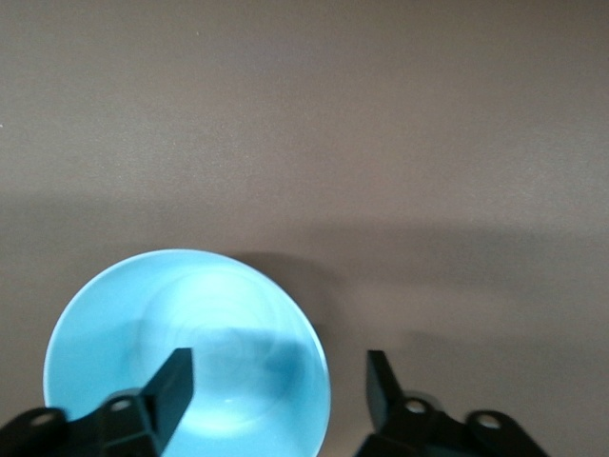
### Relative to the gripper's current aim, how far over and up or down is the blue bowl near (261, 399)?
left 1.3 cm and down 3.3 cm

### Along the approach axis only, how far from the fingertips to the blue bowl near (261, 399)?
about 2.7 cm

